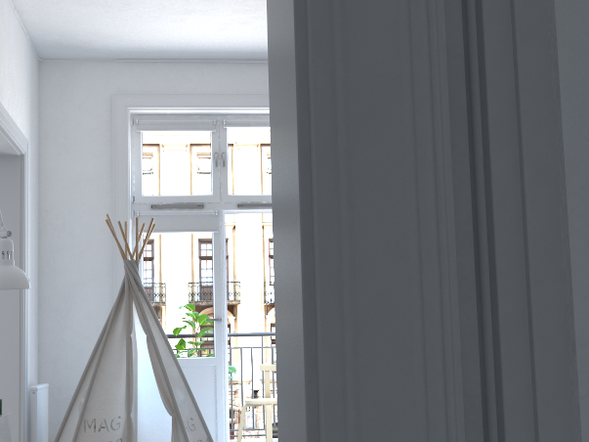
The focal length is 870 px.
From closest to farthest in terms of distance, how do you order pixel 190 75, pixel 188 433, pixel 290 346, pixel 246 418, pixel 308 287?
pixel 308 287
pixel 290 346
pixel 188 433
pixel 190 75
pixel 246 418

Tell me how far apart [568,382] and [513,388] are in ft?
0.14

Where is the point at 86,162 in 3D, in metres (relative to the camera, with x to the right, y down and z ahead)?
(-1.44, -0.40, 5.96)

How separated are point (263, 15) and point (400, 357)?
494 centimetres

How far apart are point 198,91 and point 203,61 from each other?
22cm

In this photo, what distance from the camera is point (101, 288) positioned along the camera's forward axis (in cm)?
584

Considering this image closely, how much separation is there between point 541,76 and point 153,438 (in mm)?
5113

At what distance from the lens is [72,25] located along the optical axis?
5.43m

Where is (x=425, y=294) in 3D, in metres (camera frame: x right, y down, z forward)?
(0.10, 0.06, 0.66)

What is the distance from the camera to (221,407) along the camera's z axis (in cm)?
596

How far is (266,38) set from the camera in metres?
5.80

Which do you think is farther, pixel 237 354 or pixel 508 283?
pixel 237 354

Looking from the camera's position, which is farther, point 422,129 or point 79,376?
point 79,376

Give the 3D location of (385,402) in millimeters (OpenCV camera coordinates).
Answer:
(68, 135, 646)

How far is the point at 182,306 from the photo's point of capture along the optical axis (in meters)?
6.03

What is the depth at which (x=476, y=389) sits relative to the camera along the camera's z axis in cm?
71

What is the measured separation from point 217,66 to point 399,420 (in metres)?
5.70

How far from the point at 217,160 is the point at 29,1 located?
173 cm

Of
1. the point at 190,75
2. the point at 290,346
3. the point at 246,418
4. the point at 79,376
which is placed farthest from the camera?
the point at 246,418

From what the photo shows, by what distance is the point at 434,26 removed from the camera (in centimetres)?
69

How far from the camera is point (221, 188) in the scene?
6.18 m

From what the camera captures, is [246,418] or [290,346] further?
[246,418]

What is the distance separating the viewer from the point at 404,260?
0.66m
